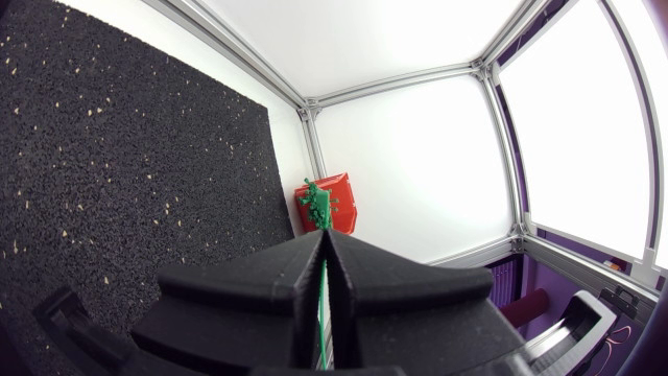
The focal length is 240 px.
<question>Depth of point (485, 92) from the viewer?</question>
<answer>29.7 in</answer>
<question>Depth of point (330, 19) from the viewer?</question>
<answer>17.0 in</answer>
<question>Depth of point (127, 216) from the viewer?</question>
<answer>5.8 in</answer>
